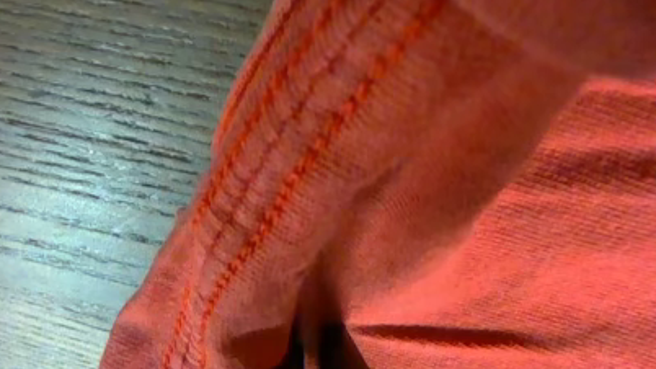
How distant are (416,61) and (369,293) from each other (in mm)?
41

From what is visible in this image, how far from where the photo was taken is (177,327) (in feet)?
0.334

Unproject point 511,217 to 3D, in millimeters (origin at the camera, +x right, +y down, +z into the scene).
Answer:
(27, 5, 79)

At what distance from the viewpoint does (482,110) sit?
69 millimetres

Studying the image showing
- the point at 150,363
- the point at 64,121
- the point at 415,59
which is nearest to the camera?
the point at 415,59

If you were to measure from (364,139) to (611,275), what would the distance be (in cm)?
4.3

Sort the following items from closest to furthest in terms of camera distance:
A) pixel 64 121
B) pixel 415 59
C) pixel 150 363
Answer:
1. pixel 415 59
2. pixel 64 121
3. pixel 150 363

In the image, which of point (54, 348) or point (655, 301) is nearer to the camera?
point (655, 301)

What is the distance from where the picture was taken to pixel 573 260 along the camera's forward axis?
8.0cm

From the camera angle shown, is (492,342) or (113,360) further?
(113,360)

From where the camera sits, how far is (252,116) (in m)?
0.076

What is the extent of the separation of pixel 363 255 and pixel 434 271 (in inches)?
0.47

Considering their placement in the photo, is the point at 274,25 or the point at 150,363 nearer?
the point at 274,25

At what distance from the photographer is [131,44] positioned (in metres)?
0.079

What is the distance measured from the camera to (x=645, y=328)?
84 millimetres

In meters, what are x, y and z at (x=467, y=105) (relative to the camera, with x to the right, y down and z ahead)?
(0.018, -0.010, 0.069)

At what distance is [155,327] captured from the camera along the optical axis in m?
0.106

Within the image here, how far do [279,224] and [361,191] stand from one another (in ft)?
0.043

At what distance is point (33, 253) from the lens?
0.353 feet

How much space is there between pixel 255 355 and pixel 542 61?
6.3cm

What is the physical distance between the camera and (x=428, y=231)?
3.20 inches

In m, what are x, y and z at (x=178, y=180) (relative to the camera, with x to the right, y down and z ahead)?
(-0.026, -0.001, 0.091)
